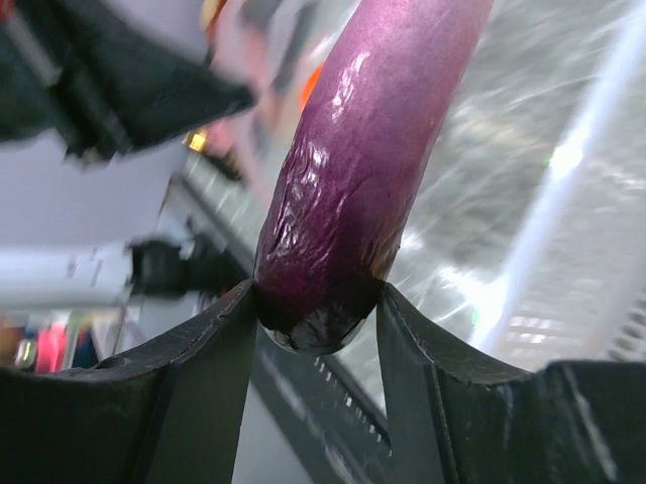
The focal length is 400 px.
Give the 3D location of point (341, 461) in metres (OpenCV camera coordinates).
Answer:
(0.012, 0.239, 0.425)

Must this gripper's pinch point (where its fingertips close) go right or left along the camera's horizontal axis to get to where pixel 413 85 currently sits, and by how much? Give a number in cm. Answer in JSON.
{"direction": "right", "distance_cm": 2.8}

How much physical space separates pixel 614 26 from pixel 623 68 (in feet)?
0.107

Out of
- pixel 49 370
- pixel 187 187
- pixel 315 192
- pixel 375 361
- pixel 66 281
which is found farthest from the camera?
pixel 49 370

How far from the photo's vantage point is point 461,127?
358 mm

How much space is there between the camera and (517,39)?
0.327 meters

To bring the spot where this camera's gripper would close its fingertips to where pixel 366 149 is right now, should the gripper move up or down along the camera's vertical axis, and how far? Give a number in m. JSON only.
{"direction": "up", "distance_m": 0.044}

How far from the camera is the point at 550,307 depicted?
0.294 metres

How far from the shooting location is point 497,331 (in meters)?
0.321

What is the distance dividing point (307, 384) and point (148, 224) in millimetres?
560

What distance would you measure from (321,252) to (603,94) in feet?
0.906

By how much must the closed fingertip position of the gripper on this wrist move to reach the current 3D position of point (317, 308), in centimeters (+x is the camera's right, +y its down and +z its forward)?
(0.1, 0.3, -2.5)

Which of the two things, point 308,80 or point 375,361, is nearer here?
point 375,361

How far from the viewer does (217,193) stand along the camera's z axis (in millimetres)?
685

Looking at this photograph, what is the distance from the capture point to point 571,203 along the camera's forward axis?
29.0cm

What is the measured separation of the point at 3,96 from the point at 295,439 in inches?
17.42

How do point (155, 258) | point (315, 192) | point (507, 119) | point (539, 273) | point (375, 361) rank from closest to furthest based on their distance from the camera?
1. point (315, 192)
2. point (539, 273)
3. point (507, 119)
4. point (375, 361)
5. point (155, 258)

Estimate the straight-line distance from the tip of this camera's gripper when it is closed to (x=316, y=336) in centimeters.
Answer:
2.3

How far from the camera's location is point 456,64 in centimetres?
11.3

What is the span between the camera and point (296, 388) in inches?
19.23

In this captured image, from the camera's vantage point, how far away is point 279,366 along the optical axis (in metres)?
0.514

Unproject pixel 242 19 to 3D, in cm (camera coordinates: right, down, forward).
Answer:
(-14.3, -35.8, 63.8)

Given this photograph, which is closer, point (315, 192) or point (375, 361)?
point (315, 192)

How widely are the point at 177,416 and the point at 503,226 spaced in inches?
12.15

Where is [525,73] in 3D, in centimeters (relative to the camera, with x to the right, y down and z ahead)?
(15.9, -13.6, 32.0)

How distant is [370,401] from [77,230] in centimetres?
66.6

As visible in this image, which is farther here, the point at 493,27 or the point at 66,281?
the point at 66,281
